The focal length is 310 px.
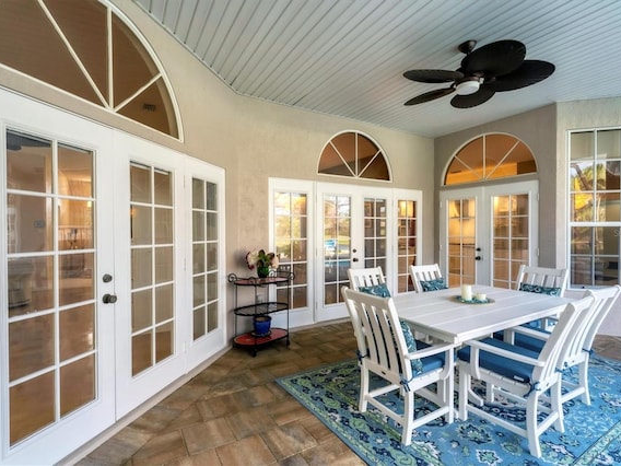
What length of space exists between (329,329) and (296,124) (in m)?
2.97

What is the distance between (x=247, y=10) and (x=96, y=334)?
105 inches

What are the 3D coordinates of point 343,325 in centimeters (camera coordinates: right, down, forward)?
(49, 137, 467)

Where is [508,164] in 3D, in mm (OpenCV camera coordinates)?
(3101, -1072, 5004)

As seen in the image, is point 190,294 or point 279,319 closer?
point 190,294

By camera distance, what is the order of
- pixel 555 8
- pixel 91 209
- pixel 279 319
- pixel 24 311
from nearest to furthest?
pixel 24 311
pixel 91 209
pixel 555 8
pixel 279 319

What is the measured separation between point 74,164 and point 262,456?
2.22 m

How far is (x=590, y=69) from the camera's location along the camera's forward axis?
349cm

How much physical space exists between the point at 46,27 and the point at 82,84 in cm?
33

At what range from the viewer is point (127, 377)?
233cm

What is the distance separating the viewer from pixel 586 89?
399 cm

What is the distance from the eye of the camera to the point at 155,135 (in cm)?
261

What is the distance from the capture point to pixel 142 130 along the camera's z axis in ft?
8.15

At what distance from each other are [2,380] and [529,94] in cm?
567

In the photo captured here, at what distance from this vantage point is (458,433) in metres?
2.22

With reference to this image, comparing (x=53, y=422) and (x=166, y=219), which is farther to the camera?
(x=166, y=219)

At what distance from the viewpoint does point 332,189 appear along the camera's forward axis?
483 centimetres

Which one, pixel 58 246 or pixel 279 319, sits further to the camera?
pixel 279 319

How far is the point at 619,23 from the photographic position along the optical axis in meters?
2.71

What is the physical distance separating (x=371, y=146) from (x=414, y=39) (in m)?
2.47

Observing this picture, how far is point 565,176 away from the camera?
14.5ft

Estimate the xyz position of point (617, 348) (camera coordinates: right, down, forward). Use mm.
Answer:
(3617, 1362, 3806)

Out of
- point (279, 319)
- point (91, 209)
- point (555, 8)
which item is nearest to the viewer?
point (91, 209)
